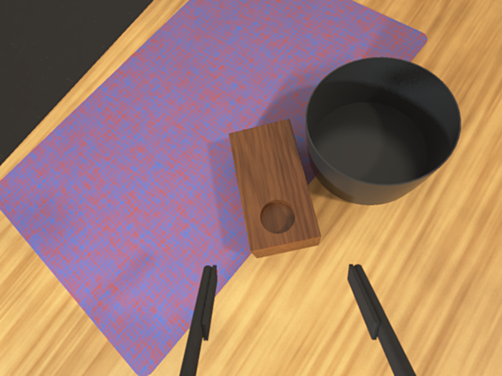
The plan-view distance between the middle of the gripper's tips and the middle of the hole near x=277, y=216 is 1.8 inches.
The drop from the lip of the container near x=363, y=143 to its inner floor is 2.1 inches.
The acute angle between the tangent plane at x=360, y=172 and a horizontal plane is 0°.
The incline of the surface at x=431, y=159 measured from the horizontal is 85°.
